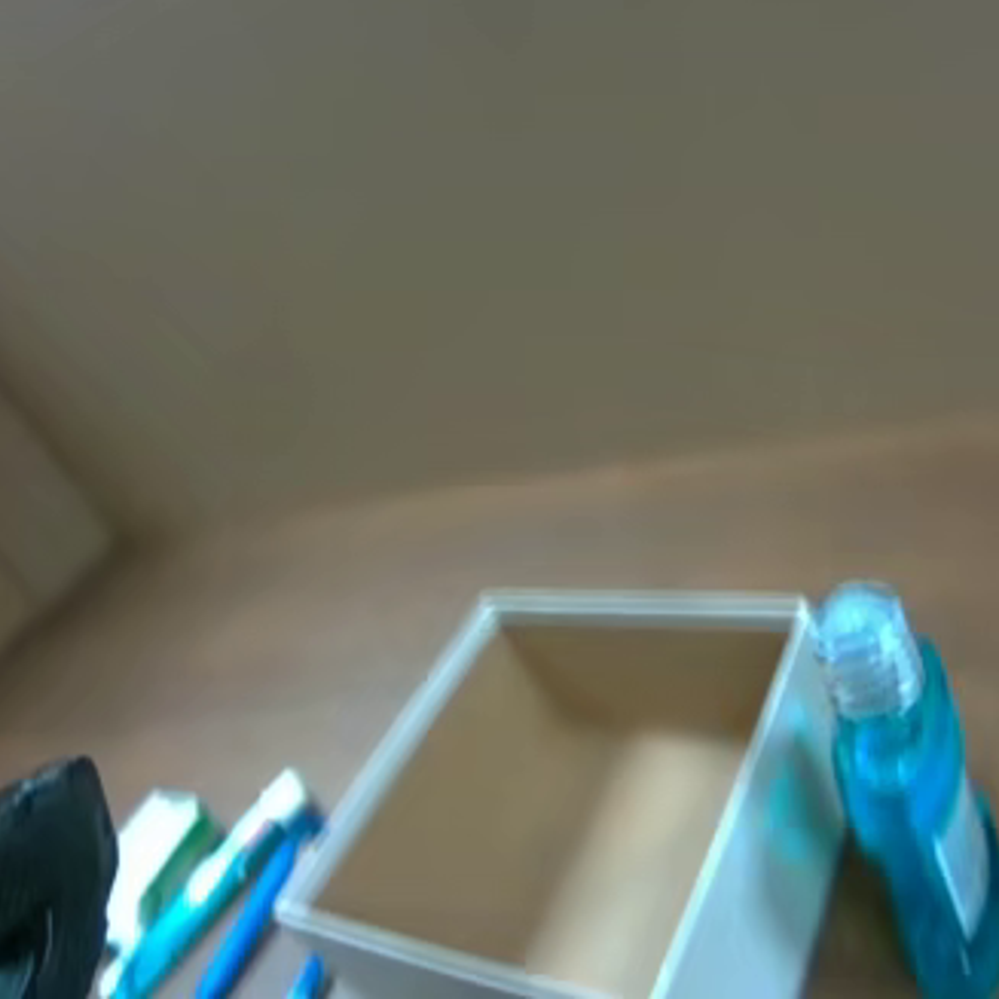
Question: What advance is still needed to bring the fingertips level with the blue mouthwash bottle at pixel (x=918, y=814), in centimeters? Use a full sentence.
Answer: The gripper's remaining advance to be level with the blue mouthwash bottle at pixel (x=918, y=814) is 17.0 centimeters.

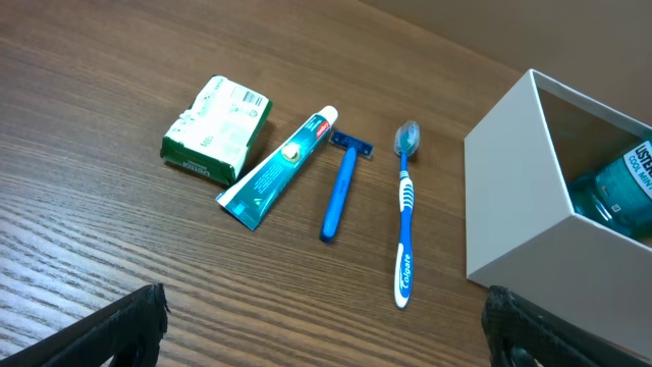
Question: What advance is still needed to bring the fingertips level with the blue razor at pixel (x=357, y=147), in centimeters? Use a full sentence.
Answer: The gripper's remaining advance to be level with the blue razor at pixel (x=357, y=147) is 22.4 centimeters.

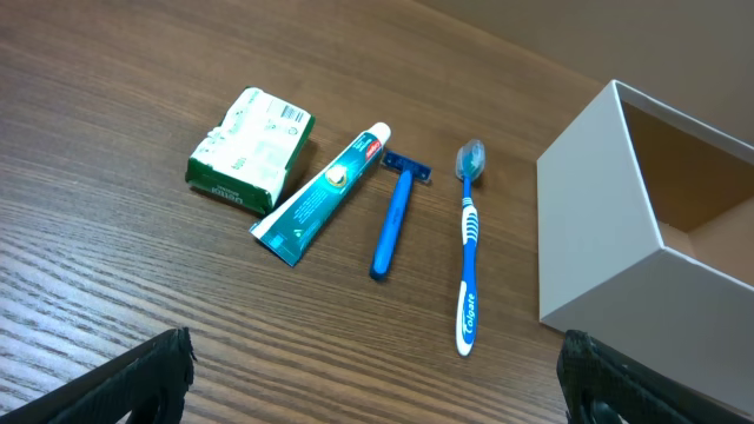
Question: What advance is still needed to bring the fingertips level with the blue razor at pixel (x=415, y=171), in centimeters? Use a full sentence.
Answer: The gripper's remaining advance to be level with the blue razor at pixel (x=415, y=171) is 22.4 centimeters.

